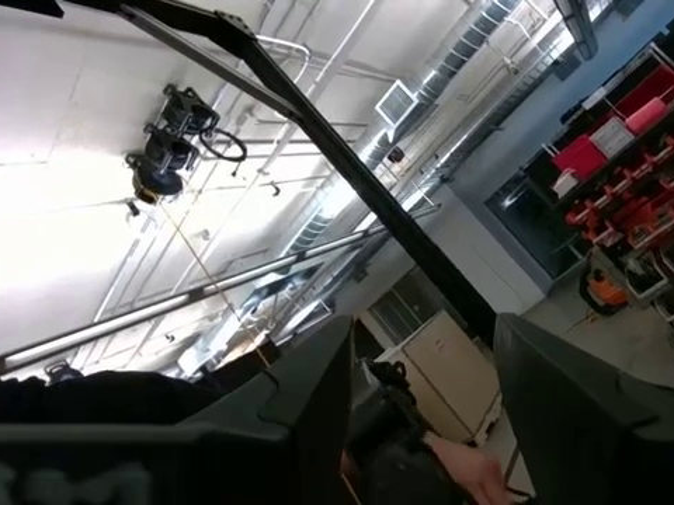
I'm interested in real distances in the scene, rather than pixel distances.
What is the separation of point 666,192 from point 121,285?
3803 mm

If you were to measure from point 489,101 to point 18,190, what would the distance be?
14.013 feet

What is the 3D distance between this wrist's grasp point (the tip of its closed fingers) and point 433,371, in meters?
4.387

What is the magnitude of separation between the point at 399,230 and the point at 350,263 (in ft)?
15.703

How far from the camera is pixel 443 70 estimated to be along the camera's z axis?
3.971 metres

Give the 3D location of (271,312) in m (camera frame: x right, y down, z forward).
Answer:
(-0.732, 0.685, 5.288)

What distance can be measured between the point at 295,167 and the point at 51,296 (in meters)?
2.131

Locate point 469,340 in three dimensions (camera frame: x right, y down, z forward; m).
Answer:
(1.450, 0.958, 4.826)

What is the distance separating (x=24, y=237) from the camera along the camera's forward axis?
2.870 metres

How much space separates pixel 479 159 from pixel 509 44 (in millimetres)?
1331

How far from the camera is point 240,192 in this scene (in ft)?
12.962

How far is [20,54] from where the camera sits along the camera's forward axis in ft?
6.845

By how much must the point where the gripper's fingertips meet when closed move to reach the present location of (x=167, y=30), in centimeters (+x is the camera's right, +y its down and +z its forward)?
(-27.1, -35.1, 59.5)

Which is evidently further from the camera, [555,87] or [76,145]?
[555,87]

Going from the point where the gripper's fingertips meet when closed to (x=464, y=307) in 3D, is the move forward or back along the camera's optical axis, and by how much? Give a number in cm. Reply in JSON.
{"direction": "forward", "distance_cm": 61.1}

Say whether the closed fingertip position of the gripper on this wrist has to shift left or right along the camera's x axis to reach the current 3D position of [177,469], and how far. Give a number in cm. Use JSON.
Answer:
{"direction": "left", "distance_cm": 3.3}

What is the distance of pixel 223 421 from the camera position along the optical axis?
59 millimetres

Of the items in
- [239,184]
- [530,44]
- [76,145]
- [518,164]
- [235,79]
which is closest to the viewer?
[235,79]

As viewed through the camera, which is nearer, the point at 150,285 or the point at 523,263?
the point at 150,285

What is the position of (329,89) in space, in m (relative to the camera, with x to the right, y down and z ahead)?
(-0.053, -1.280, 3.583)

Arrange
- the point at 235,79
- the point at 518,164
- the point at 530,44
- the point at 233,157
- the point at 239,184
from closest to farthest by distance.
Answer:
the point at 235,79 → the point at 233,157 → the point at 239,184 → the point at 530,44 → the point at 518,164

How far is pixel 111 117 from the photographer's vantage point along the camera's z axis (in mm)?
2629

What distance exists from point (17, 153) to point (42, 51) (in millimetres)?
585

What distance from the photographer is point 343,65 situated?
3454mm

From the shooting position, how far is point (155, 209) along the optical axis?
342.2 cm

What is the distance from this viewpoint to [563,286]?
17.009 ft

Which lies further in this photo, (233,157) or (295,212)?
(295,212)
